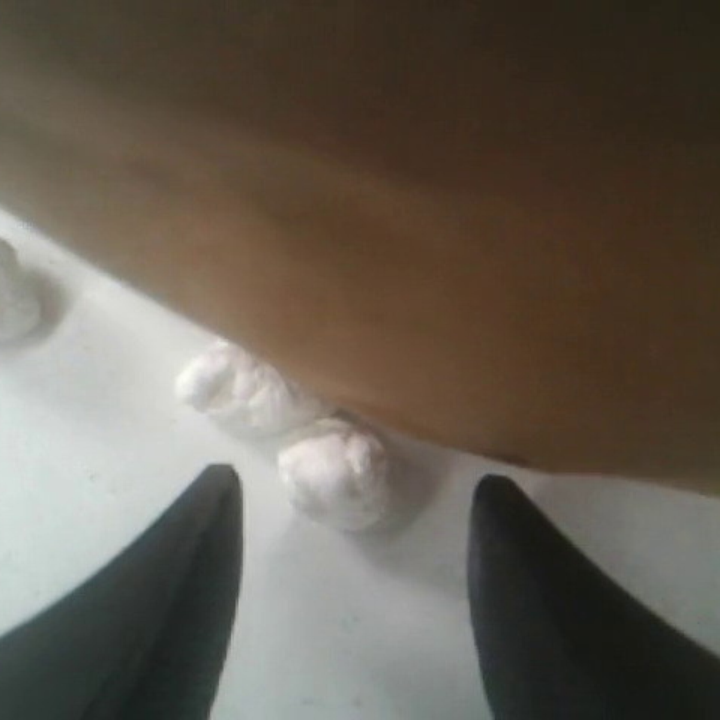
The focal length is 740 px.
Fingertips: closer than 3.1 centimetres to the white crumpled scrap at pixel (335,473)?

Yes.

